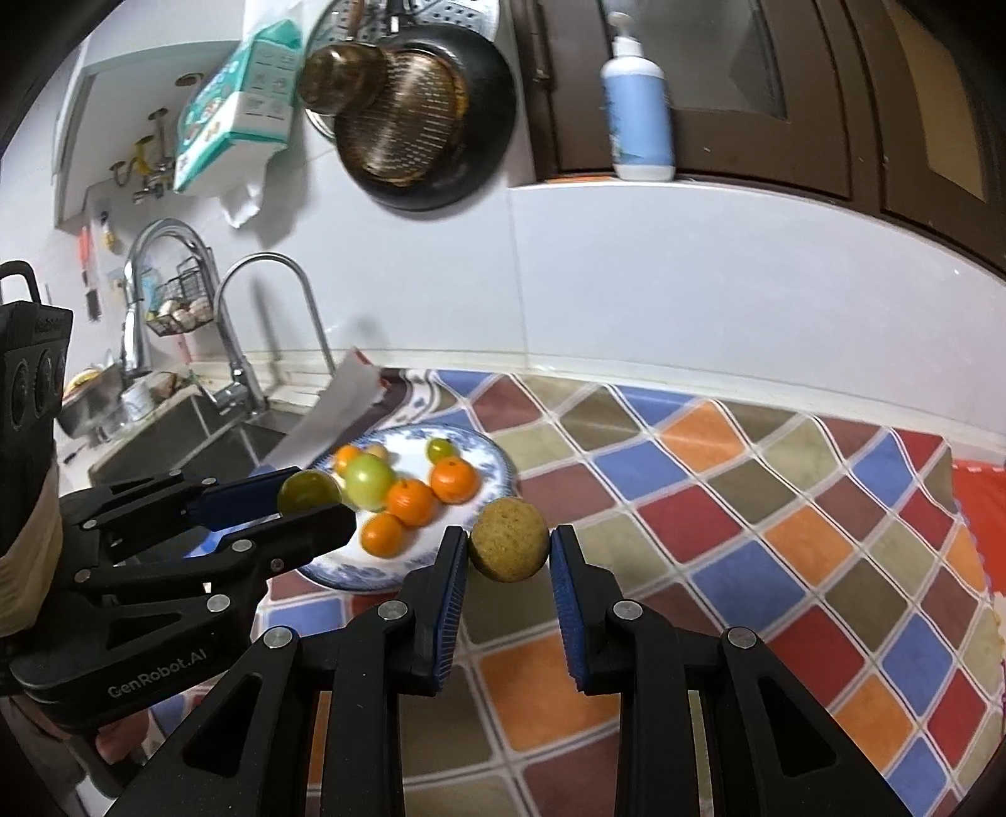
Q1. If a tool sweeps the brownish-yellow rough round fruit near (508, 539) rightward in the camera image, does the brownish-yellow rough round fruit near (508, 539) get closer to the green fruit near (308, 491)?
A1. no

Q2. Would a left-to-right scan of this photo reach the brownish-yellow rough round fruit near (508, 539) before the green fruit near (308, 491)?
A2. no

